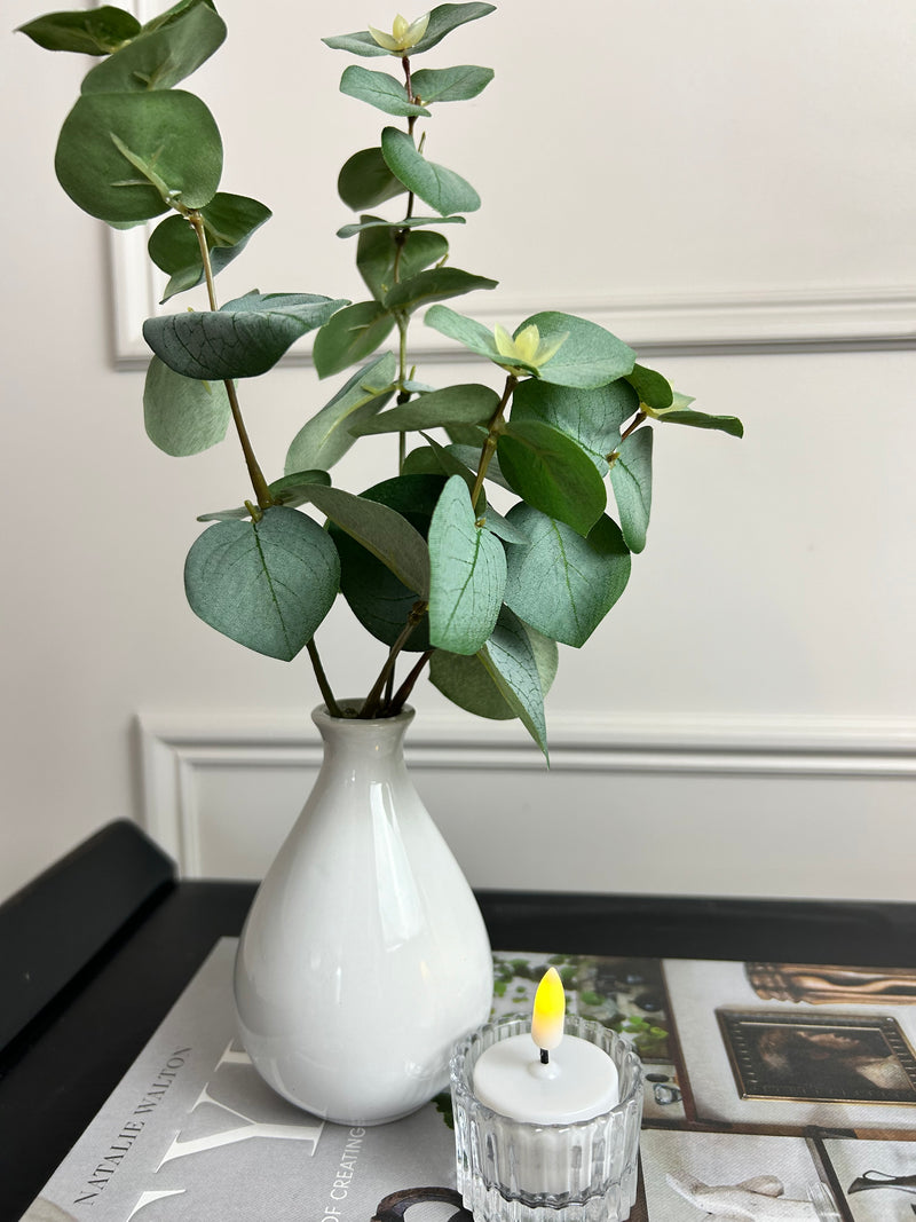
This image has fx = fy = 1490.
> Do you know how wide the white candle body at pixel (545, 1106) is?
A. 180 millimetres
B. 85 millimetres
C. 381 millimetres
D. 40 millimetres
D
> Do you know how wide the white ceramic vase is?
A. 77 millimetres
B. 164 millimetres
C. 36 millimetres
A
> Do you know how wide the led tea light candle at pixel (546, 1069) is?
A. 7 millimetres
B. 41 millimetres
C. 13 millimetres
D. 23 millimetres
B
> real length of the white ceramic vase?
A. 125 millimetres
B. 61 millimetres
A
